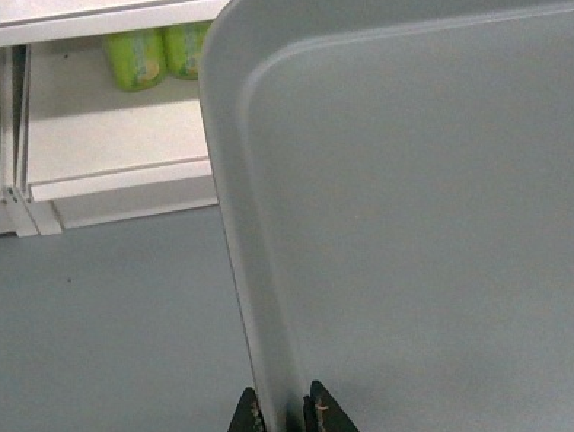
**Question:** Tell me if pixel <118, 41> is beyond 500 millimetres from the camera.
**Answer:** yes

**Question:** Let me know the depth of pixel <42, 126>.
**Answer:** 1037 millimetres

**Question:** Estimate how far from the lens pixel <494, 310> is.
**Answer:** 115 millimetres

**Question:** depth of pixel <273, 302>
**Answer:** 112 millimetres

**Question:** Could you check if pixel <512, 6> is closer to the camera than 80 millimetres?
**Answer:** no

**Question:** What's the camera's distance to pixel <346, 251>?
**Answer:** 122 millimetres

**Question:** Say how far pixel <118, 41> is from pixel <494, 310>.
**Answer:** 1000 millimetres

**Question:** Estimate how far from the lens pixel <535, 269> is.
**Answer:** 121 millimetres

